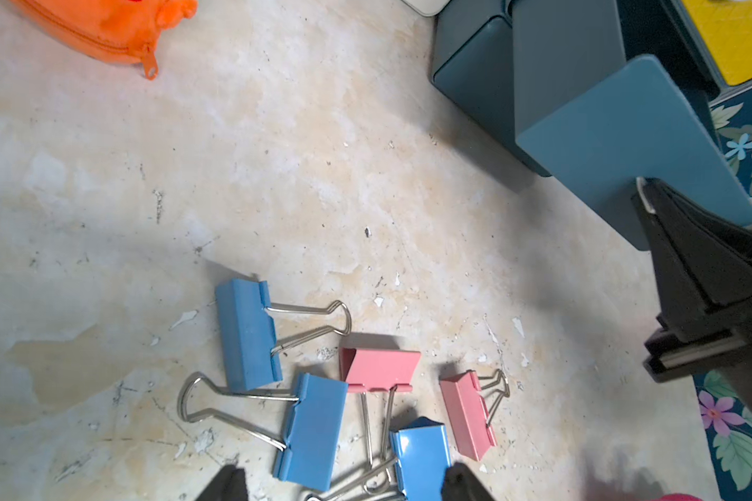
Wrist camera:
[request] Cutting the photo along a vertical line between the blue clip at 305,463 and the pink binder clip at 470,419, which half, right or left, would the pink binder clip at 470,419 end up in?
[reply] right
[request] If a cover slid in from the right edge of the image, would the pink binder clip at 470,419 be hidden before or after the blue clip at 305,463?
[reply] before
